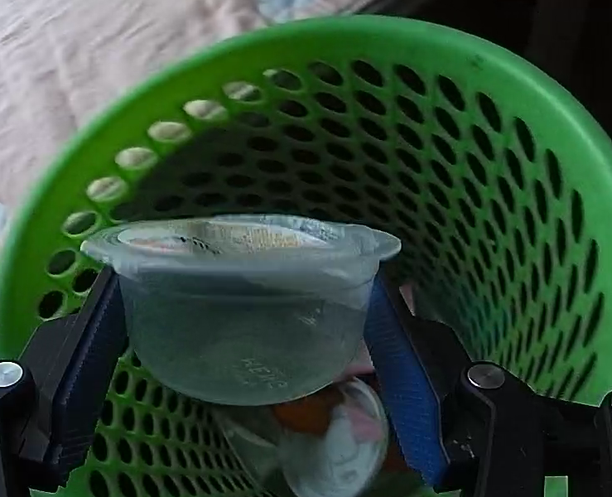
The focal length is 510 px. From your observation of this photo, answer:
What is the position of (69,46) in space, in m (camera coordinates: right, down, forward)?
(-0.175, -0.146, 0.328)

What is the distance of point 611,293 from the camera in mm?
163

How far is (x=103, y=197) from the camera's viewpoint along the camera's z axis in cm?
25.1

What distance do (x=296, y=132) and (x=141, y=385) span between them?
17.5 centimetres

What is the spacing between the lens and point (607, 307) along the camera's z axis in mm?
164

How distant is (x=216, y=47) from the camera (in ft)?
0.82

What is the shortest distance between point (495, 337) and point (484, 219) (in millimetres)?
85

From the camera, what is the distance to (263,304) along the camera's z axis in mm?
98

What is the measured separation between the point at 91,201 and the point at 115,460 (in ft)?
0.43

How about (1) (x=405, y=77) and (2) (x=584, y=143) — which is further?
(1) (x=405, y=77)

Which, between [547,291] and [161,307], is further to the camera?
[547,291]

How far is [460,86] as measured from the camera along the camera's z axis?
0.767ft

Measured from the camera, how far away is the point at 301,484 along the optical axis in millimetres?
330

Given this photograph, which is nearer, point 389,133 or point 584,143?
point 584,143

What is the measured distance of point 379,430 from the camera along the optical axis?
323 millimetres

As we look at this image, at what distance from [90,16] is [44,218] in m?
0.21

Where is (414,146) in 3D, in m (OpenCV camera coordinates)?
(0.064, -0.057, 0.288)
